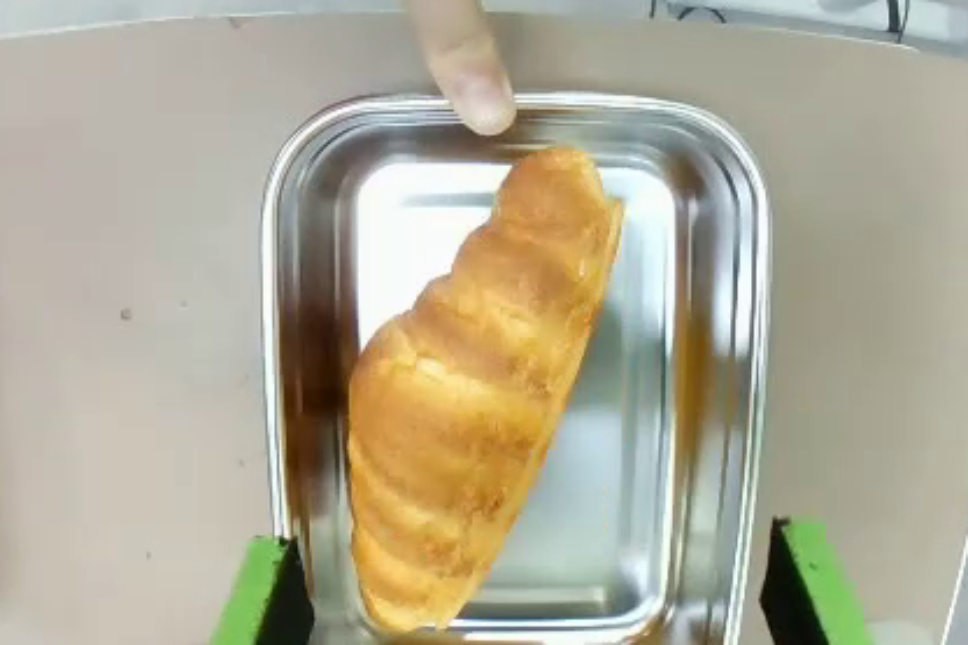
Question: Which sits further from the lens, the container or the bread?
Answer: container

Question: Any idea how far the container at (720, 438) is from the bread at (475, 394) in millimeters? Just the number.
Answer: 79

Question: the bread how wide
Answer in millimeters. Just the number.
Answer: 49

